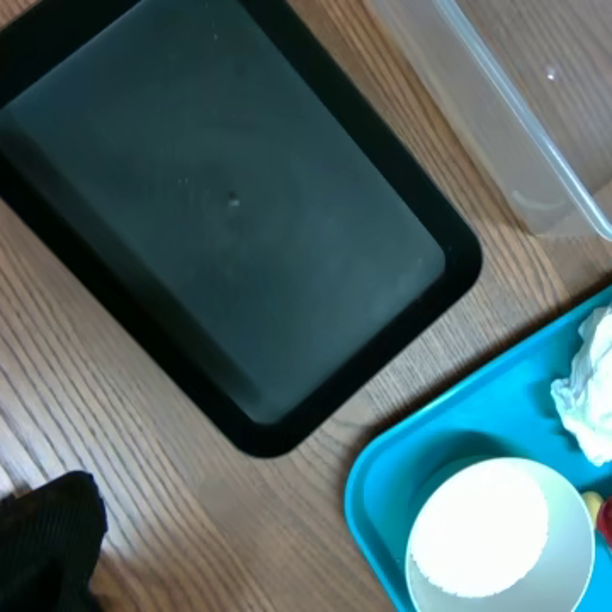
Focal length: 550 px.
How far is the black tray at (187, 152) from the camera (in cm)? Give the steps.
Actual size ≈ 20.4 cm
Opposite edges: (91, 288), (333, 64)
Apparent size = sqrt((333 - 91)^2 + (288 - 64)^2) = 330 px
Distance from the camera = focal length * actual size / apparent size = 550 * 20.4 / 330 = 34.0 cm
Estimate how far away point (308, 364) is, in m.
0.355
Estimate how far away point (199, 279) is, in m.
0.342
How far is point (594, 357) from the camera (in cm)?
33.7
